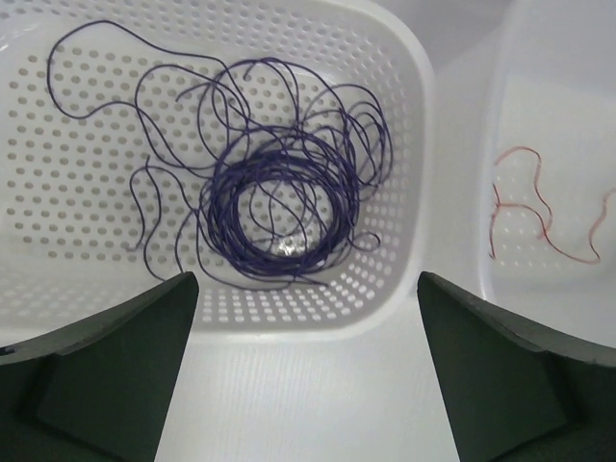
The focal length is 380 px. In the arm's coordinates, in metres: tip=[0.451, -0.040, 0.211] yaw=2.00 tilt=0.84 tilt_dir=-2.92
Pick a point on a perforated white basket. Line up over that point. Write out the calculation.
Perforated white basket: at (69, 217)
Where the gripper would land: (260, 242)
Gap right in the picture: about -0.153 m
Gap up in the picture: about 0.024 m
Picture right, in the arm's axes = (cos(yaw), sin(yaw)) = (cos(2.00), sin(2.00)) = (-0.416, 0.909)
Picture up, in the arm's axes = (-sin(yaw), cos(yaw)) = (-0.909, -0.416)
Move = gap right * picture right + gap up * picture up = -0.153 * (-0.416, 0.909) + 0.024 * (-0.909, -0.416) = (0.042, -0.149) m
New position = tip + move = (0.451, -0.040) + (0.042, -0.149) = (0.493, -0.189) m
Length of the move = sqrt(0.042^2 + (-0.149)^2) = 0.155 m
Already lined up (within 0.02 m)? 0.155 >= 0.02, so no
